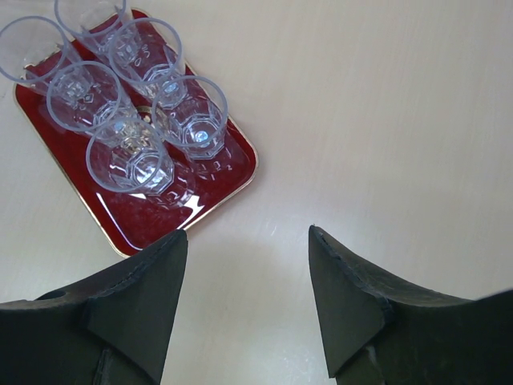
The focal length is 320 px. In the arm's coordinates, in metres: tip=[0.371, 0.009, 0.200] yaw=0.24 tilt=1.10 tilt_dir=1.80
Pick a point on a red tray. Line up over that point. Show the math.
Red tray: pixel (132, 222)
Where the gripper would land: (252, 252)
Gap right in the picture ≈ -0.120 m
Gap up in the picture ≈ 0.031 m
Picture right, in the arm's axes = (cos(yaw), sin(yaw)) = (cos(0.24), sin(0.24)) = (0.971, 0.238)
Picture up, in the arm's axes = (-sin(yaw), cos(yaw)) = (-0.238, 0.971)
Move = gap right · picture right + gap up · picture up = -0.120 · (0.971, 0.238) + 0.031 · (-0.238, 0.971) = (-0.124, 0.002) m
Goal = tip + move = (0.371, 0.009) + (-0.124, 0.002) = (0.247, 0.011) m
Distance to move = √((-0.124)² + 0.002²) = 0.124 m
Lined up to begin with (within 0.02 m)? 0.124 ≥ 0.02, so no
